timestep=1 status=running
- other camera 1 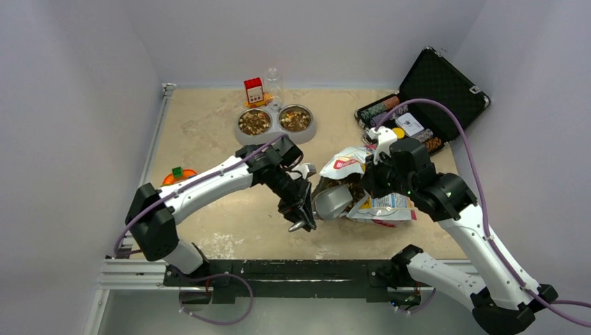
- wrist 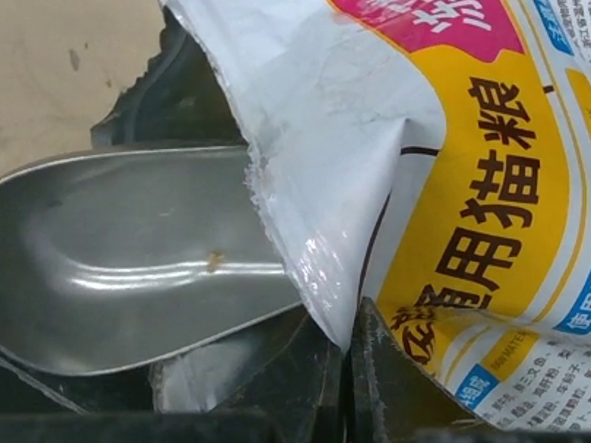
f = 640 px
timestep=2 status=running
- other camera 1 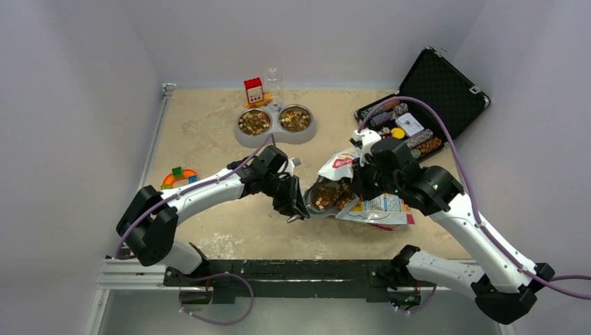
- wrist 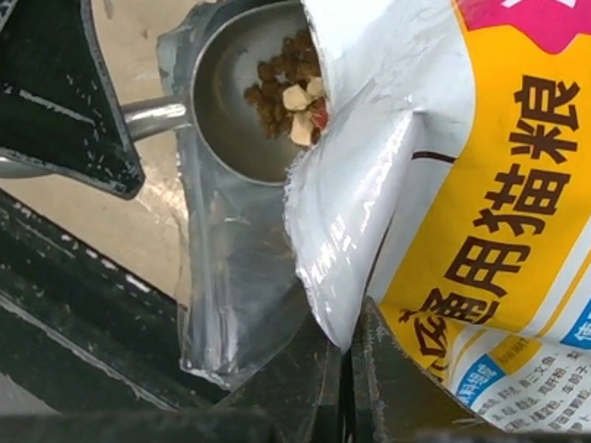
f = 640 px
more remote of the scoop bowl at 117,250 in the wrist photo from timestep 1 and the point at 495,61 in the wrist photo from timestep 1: scoop bowl at 117,250 in the wrist photo from timestep 1
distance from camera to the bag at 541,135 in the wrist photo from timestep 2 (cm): 14.4
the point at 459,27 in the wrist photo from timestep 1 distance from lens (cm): 15.7
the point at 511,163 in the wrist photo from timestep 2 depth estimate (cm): 14.4
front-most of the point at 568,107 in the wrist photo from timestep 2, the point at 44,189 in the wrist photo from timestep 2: point at 568,107 in the wrist photo from timestep 2
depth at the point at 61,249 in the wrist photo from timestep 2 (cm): 43.3
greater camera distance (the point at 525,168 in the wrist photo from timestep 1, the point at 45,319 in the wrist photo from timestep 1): point at 45,319 in the wrist photo from timestep 1
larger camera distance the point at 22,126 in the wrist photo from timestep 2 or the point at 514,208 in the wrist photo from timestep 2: point at 22,126 in the wrist photo from timestep 2
